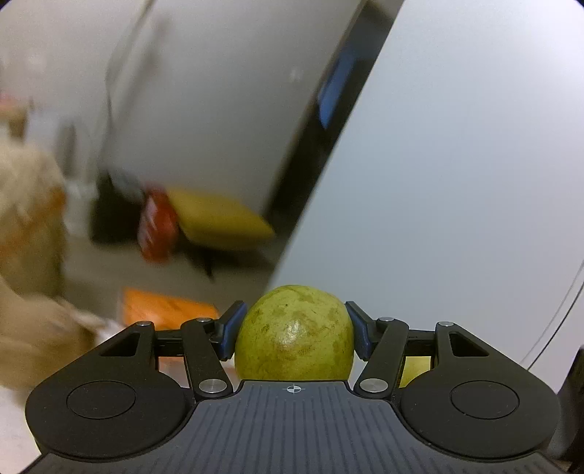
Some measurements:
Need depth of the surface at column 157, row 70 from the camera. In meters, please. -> 1.242 meters
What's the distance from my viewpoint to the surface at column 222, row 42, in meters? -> 1.329 meters
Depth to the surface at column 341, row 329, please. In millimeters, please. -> 104 millimeters
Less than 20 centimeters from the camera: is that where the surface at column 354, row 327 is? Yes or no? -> yes
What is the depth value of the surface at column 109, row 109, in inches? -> 47.1 inches
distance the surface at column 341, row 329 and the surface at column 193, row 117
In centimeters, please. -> 173.2 centimeters
